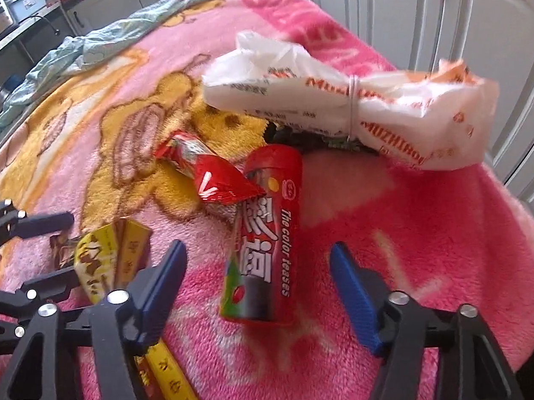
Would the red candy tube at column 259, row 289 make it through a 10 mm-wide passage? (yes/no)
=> no
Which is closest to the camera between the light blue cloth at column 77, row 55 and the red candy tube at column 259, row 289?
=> The nearer one is the red candy tube.
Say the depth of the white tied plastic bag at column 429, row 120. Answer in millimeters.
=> Its depth is about 101 mm.
